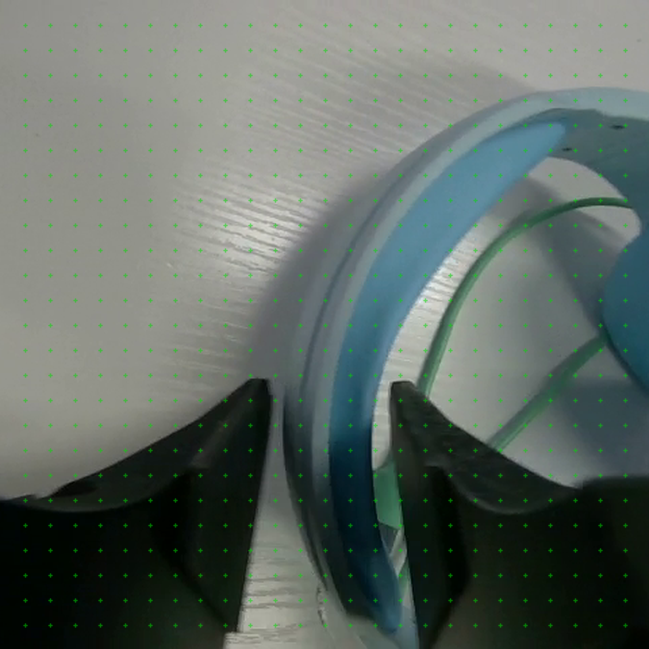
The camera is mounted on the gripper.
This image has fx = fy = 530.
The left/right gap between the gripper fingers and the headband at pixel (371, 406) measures 1 cm right.
